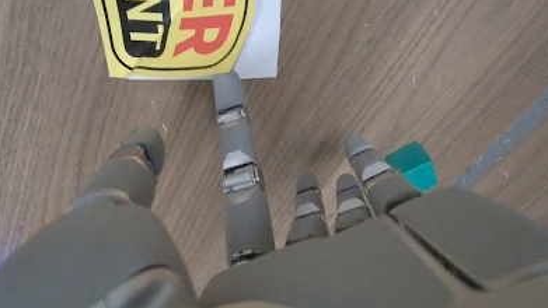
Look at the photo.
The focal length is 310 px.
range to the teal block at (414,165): 237 millimeters
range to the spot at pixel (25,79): 197 millimeters
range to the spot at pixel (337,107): 232 millimeters
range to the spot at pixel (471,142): 262 millimeters
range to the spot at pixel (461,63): 227 millimeters
